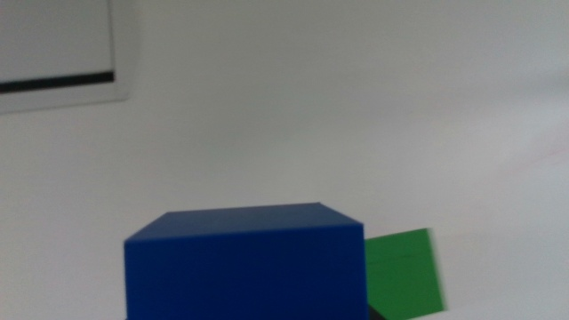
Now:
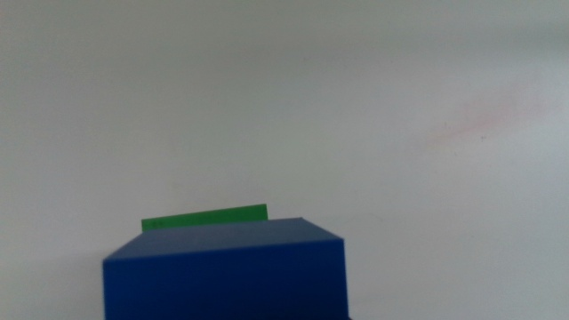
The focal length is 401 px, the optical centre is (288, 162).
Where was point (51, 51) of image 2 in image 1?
[226, 130]
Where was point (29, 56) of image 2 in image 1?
[210, 135]
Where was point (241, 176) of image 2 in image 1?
[375, 217]
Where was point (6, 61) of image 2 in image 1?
[192, 140]
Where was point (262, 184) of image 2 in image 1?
[392, 222]
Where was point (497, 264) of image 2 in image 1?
out of view
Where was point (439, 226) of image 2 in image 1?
[537, 248]
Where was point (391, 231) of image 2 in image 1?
[499, 254]
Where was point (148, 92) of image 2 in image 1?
[300, 157]
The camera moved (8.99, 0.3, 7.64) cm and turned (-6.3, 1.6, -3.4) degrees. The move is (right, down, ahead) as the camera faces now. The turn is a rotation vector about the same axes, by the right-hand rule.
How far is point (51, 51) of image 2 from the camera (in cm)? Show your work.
Same point in image 1: (226, 130)
Lens distortion: small
Corrected for the turn = (226, 130) rotated by (6.3, -1.6, 3.4) degrees = (217, 81)
Shift in x = 217 - 51 = 166 px
Pixels from centre = 217 - 288 = -71 px
Depth = (focal length * move right - pixels from centre * move ahead) / shift = (401 * 8.99 - (-71) * 7.64) / 166 = (3604.99 - (-542.44)) / 166 = 4147.43 / 166 = 25.0 cm
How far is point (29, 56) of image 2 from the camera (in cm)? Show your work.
Same point in image 1: (210, 135)
Lens distortion: small
Corrected for the turn = (210, 135) rotated by (6.3, -1.6, 3.4) degrees = (200, 85)
Shift in x = 200 - 29 = 171 px
Pixels from centre = 200 - 288 = -88 px
Depth = (focal length * move right - pixels from centre * move ahead) / shift = (401 * 8.99 - (-88) * 7.64) / 171 = (3604.99 - (-672.32)) / 171 = 4277.31 / 171 = 25.0 cm
